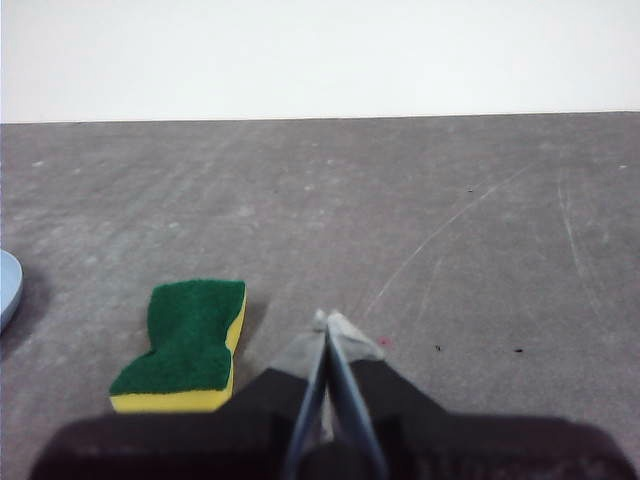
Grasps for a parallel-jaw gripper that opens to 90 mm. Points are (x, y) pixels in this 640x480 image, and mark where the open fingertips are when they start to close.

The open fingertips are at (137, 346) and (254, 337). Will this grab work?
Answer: Yes

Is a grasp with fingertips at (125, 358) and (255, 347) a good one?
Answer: Yes

